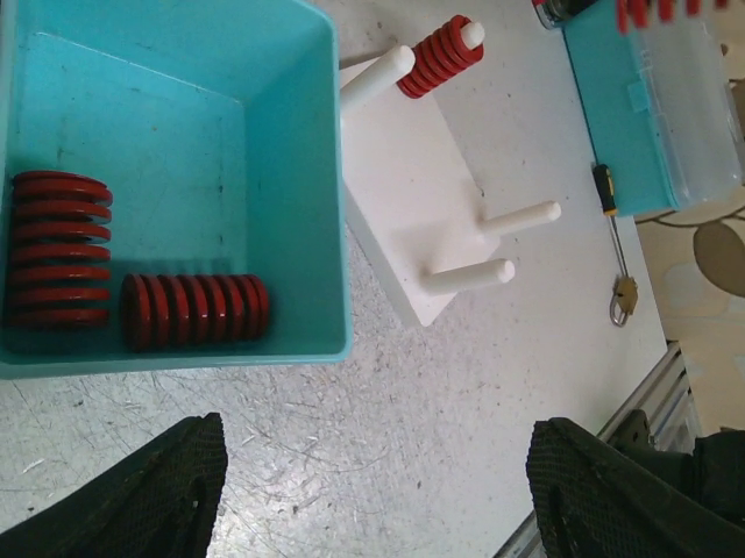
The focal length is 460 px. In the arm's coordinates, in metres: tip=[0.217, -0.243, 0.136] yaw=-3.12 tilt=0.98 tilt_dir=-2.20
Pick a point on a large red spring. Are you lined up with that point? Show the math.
Large red spring: at (55, 290)
Spot straight below the gripper: (175, 428)
Offset right in the image ~ -0.053 m
Offset up in the image ~ 0.045 m
Image right, in the arm's axes = (cos(yaw), sin(yaw)) = (cos(-3.12), sin(-3.12)) = (-1.000, -0.022)
Image up, in the arm's axes = (-sin(yaw), cos(yaw)) = (0.022, -1.000)
Move = offset right * image right + offset up * image up = -0.053 * (-1.000, -0.022) + 0.045 * (0.022, -1.000) = (0.054, -0.044) m
Goal = tip + move = (0.217, -0.243) + (0.054, -0.044) = (0.271, -0.287) m
Length of the move = sqrt(0.054**2 + (-0.044)**2) = 0.070 m
Lined up (within 0.02 m)? 0.070 >= 0.02, so no
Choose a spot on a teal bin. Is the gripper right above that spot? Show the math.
Teal bin: at (198, 105)
Spot straight below the gripper: (175, 428)
Offset right in the image ~ -0.010 m, ignoring height (the point only appears right of the landing spot because of the viewpoint)
Offset up in the image ~ 0.151 m
Image right, in the arm's axes = (cos(yaw), sin(yaw)) = (cos(-3.12), sin(-3.12)) = (-1.000, -0.022)
Image up, in the arm's axes = (-sin(yaw), cos(yaw)) = (0.022, -1.000)
Move = offset right * image right + offset up * image up = -0.010 * (-1.000, -0.022) + 0.151 * (0.022, -1.000) = (0.013, -0.151) m
Goal = tip + move = (0.217, -0.243) + (0.013, -0.151) = (0.230, -0.394) m
Length of the move = sqrt(0.013**2 + (-0.151)**2) = 0.152 m
Lined up (within 0.02 m)? 0.152 >= 0.02, so no
